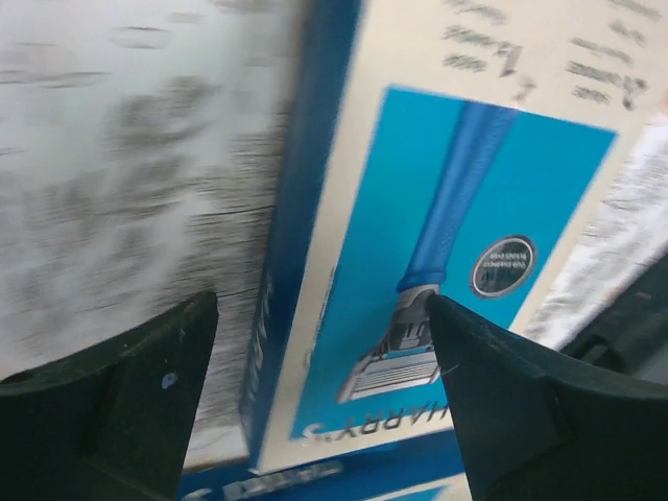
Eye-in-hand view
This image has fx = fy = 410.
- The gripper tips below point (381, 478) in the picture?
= no
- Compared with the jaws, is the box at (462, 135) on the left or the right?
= right
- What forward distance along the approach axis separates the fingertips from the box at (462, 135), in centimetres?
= 1.6
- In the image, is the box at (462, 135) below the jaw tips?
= no
